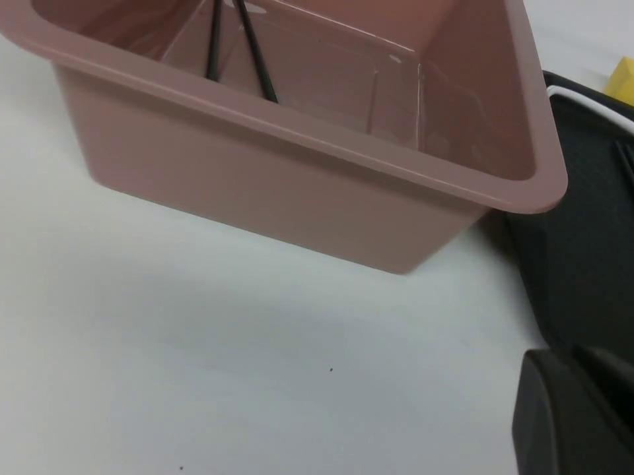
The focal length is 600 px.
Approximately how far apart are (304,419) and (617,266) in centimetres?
22.5

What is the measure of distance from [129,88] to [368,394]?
15.2 cm

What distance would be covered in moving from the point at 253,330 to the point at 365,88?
8.93 inches

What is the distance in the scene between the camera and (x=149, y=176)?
26.3 centimetres

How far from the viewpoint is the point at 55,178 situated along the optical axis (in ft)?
0.91

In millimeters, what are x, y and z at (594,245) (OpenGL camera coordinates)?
(169, -5, -359)

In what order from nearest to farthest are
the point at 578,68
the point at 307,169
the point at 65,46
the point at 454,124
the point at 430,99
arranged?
the point at 65,46 → the point at 307,169 → the point at 454,124 → the point at 430,99 → the point at 578,68

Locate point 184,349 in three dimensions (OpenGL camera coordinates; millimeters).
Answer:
(-52, -45, -238)

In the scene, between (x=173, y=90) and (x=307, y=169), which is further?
(x=307, y=169)

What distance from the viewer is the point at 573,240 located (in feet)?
1.16

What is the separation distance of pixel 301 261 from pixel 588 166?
0.25 meters

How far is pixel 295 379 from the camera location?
9.60 inches

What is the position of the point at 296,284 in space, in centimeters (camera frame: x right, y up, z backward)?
(-0.9, -2.2, -27.9)

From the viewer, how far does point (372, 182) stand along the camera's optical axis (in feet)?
0.77

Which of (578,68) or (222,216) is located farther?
(578,68)

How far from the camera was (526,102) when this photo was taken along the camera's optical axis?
0.917ft

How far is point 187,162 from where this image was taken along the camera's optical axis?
0.25m

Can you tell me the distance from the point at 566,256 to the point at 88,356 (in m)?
0.26

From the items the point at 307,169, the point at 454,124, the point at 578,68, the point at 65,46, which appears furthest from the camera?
the point at 578,68

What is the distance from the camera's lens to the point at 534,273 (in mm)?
316

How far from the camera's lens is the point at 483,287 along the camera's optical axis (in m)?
0.32

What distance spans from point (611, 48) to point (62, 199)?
559 millimetres

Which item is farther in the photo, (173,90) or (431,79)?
(431,79)
